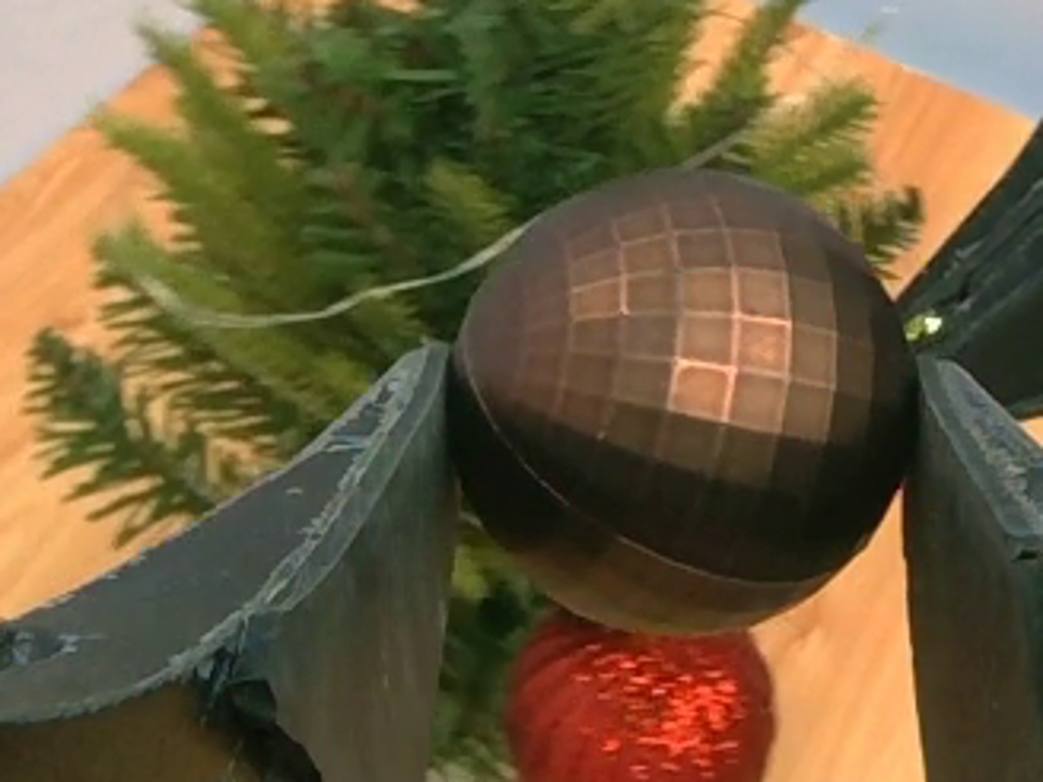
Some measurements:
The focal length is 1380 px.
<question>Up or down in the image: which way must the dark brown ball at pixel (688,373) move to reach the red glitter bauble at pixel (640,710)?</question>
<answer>Down</answer>
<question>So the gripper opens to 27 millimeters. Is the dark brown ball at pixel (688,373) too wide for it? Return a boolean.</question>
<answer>True</answer>
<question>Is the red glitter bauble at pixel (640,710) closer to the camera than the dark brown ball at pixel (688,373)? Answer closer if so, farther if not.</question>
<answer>Farther</answer>
